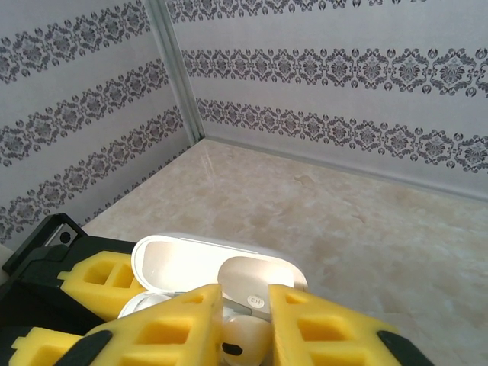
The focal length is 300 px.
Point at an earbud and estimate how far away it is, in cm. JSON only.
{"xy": [246, 335], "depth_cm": 8.5}
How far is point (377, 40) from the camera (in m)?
0.49
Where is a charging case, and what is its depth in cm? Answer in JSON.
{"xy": [171, 263], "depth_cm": 10.5}
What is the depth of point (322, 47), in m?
0.55
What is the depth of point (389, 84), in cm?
51.6
